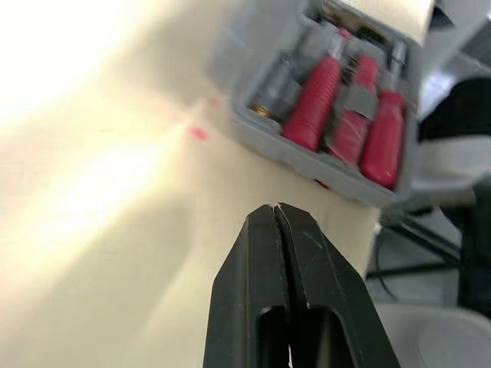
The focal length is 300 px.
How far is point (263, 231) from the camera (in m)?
0.08
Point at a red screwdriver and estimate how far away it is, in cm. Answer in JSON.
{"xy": [304, 126], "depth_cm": 17.4}
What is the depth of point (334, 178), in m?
0.17
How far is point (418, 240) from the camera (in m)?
0.81
